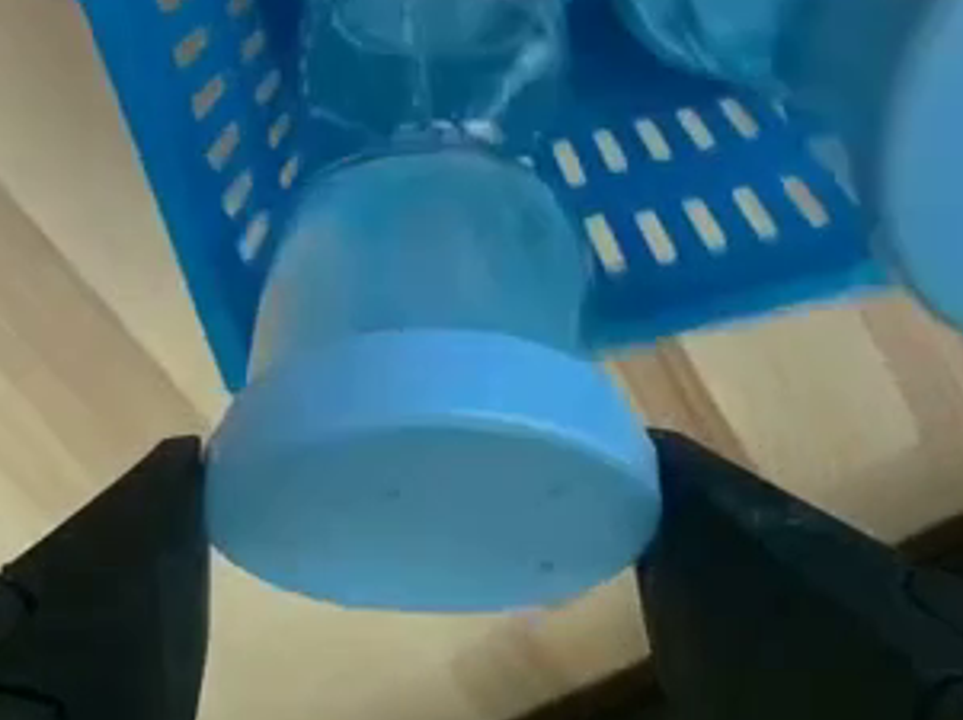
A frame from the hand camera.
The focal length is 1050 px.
The blue round-capped plastic spool at column 430, row 456 width? Reply in plain English.
=> That'd be about 1.5 in.
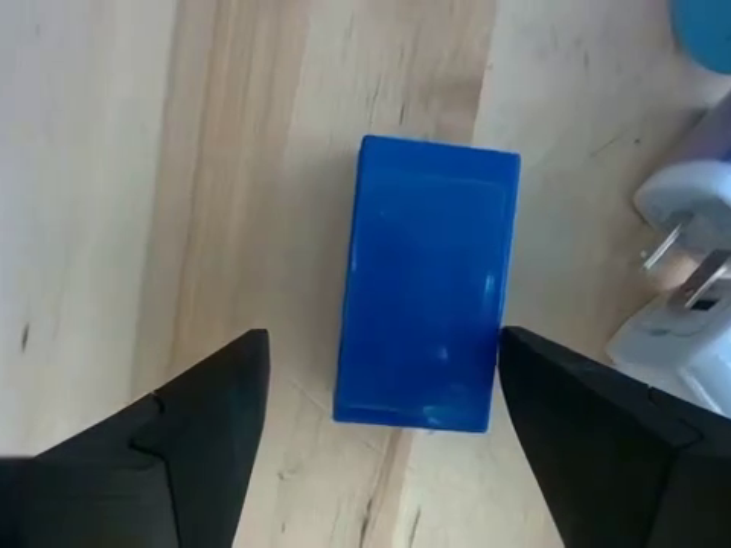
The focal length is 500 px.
The blue rectangular plastic block at column 436, row 189 width? Reply in plain English.
=> That'd be about 1.3 in.
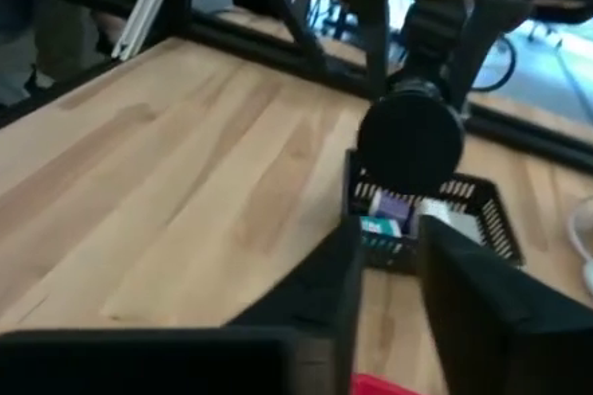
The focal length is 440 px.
The black round disc at column 409, row 132 width? Reply in plain English.
=> That'd be about 1.8 in.
